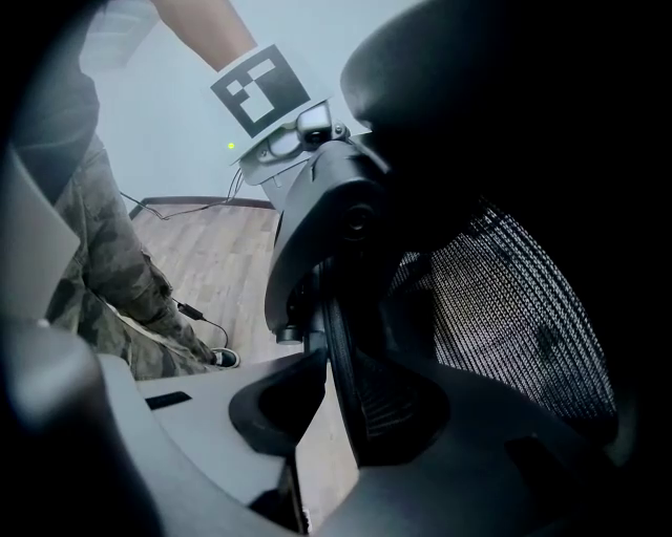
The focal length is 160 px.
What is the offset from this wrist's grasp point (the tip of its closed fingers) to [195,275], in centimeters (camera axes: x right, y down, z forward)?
(-99.2, -1.1, 77.9)

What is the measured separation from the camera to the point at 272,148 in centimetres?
11.4

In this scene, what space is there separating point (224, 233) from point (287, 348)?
3.606ft

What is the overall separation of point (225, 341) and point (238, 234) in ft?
2.942

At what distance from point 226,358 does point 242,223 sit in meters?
1.138

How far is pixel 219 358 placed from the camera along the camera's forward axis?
65.0 centimetres

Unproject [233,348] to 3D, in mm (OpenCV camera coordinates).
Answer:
(-576, 436, 720)

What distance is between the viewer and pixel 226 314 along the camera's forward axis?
818mm

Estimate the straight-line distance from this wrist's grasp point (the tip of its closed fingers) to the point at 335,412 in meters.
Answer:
0.906

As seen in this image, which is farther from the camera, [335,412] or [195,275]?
[195,275]

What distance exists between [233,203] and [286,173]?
70.19 inches

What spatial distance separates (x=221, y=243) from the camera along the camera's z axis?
1109 mm

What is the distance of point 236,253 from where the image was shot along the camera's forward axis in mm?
1110

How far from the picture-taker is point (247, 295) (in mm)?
945

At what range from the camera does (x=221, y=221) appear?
124.9 cm

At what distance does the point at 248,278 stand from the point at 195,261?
1.496 ft

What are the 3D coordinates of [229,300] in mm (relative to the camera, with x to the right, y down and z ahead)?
(-691, 198, 875)

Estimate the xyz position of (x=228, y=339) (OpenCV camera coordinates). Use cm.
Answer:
(-61.9, 39.3, 73.9)

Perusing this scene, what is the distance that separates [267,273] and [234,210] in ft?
2.876

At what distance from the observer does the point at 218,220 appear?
1.252 metres

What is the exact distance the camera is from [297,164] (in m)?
0.131
